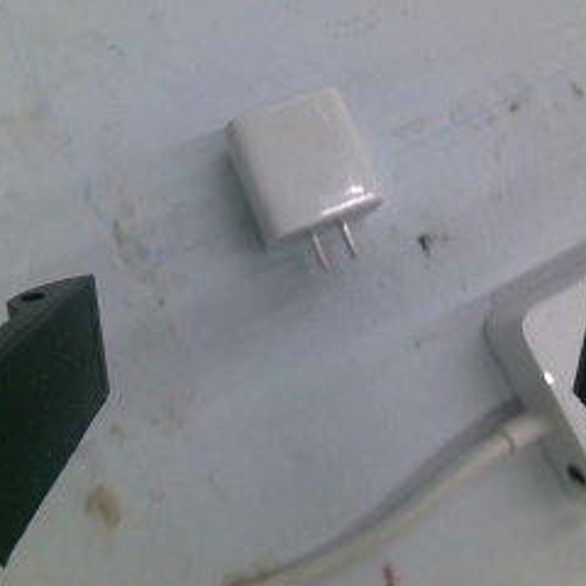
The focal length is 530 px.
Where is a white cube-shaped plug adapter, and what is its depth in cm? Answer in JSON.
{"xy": [294, 145], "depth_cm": 19.9}
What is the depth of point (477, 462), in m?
0.199
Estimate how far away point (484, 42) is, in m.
0.238
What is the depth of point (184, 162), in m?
0.217
